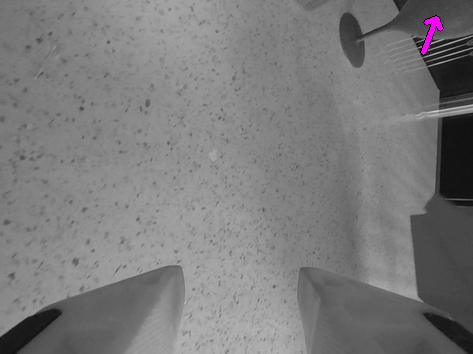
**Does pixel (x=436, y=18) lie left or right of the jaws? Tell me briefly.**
I'd say right.

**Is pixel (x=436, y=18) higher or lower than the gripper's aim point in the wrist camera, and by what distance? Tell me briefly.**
Roughly 8.5 cm up.

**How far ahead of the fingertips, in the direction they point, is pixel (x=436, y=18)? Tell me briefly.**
Pixel (x=436, y=18): 29.9 cm.

